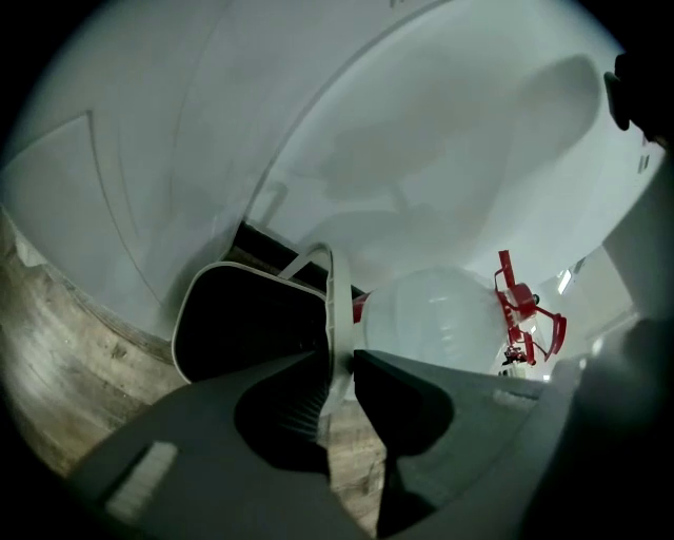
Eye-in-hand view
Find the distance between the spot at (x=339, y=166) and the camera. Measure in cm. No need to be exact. About 23 cm.
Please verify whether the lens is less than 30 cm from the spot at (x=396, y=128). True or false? True.
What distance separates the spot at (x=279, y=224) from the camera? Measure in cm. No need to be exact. About 33 cm.
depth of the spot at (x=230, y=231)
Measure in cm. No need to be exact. About 29 cm.
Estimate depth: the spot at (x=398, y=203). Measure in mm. About 269 mm.
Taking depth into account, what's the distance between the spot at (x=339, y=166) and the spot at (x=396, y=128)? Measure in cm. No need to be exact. About 11 cm.
